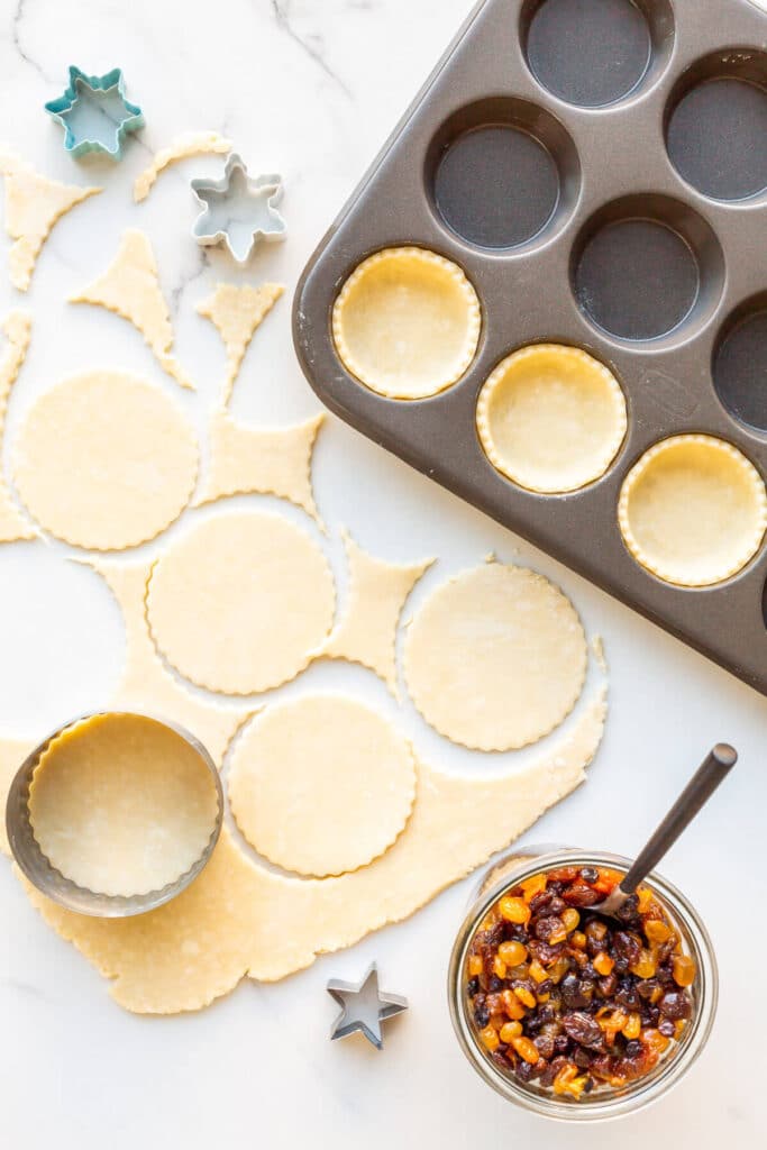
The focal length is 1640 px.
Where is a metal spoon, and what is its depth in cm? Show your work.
Position in the image: (672, 826)
Edges: (605, 913), (731, 748)
Apparent size = sqrt((731 - 605)**2 + (913 - 748)**2) = 208 px
Physical size ~ 7.3 cm
Distance = focal length * physical size / apparent size = 1640 * 7.3 / 208 = 57.6 cm
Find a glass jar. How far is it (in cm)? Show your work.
Position in the image: (606, 1096)
Edges: (491, 868), (662, 1094)
Apparent size = sqrt((662 - 491)**2 + (1094 - 868)**2) = 283 px
Physical size ~ 11.0 cm
Distance = focal length * physical size / apparent size = 1640 * 11.0 / 283 = 63.7 cm
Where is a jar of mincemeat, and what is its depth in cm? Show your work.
Position in the image: (580, 985)
Edges: (483, 878), (672, 1086)
Apparent size = sqrt((672 - 483)**2 + (1086 - 878)**2) = 281 px
Physical size ~ 11.0 cm
Distance = focal length * physical size / apparent size = 1640 * 11.0 / 281 = 64.2 cm
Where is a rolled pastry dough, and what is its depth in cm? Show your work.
Position in the image: (321, 784)
Edges: (229, 782), (413, 786)
Apparent size = sqrt((413 - 229)**2 + (786 - 782)**2) = 184 px
Physical size ~ 7.9 cm
Distance = focal length * physical size / apparent size = 1640 * 7.9 / 184 = 70.4 cm
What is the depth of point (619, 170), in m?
0.673
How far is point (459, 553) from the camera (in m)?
0.707
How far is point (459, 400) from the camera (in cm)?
67.7
